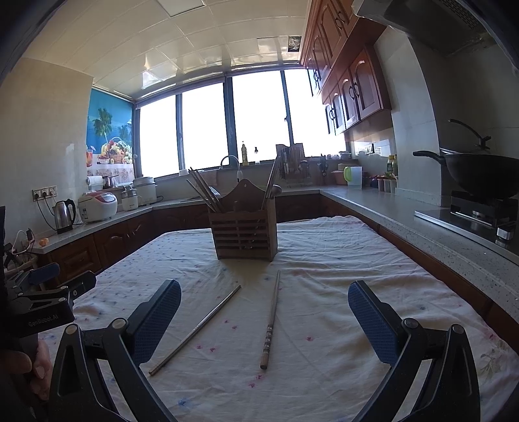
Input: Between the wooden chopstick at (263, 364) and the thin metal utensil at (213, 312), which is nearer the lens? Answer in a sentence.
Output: Of the thin metal utensil at (213, 312) and the wooden chopstick at (263, 364), the one in front from the camera's view is the wooden chopstick.
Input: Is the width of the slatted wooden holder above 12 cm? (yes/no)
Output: Yes
